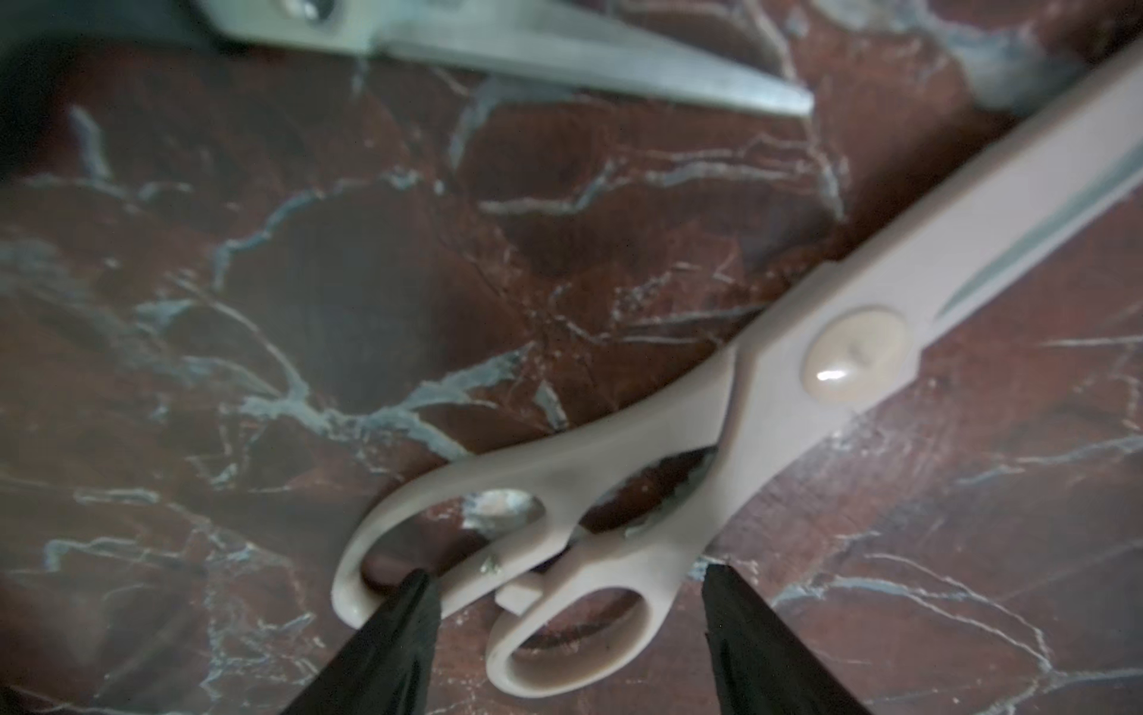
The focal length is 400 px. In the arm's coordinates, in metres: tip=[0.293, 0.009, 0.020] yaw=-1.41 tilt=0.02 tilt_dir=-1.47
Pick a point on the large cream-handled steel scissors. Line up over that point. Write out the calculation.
Large cream-handled steel scissors: at (856, 356)
Spot straight below the gripper: (571, 580)
Gap right in the image ~ 0.046 m
Gap up in the image ~ 0.059 m
Image right, in the arm's axes = (cos(yaw), sin(yaw)) = (cos(-1.41), sin(-1.41)) = (0.160, -0.987)
Image up, in the arm's axes = (-sin(yaw), cos(yaw)) = (0.987, 0.160)
Move = gap right * image right + gap up * image up = 0.046 * (0.160, -0.987) + 0.059 * (0.987, 0.160) = (0.066, -0.036) m
New position = tip + move = (0.293, 0.009) + (0.066, -0.036) = (0.359, -0.027) m
Distance to move = sqrt(0.066**2 + (-0.036)**2) = 0.075 m
Lined up already (within 0.02 m)? 0.075 >= 0.02, so no
